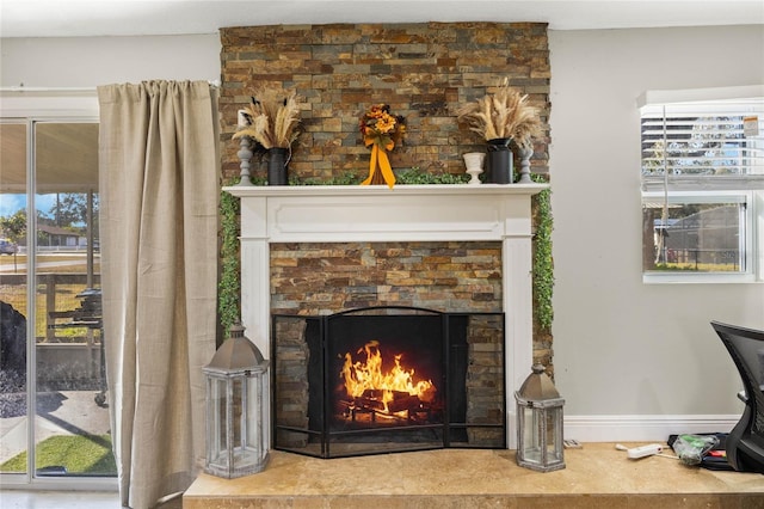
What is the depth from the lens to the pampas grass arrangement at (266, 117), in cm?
232.4
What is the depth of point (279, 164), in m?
2.367
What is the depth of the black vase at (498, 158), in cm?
234.0
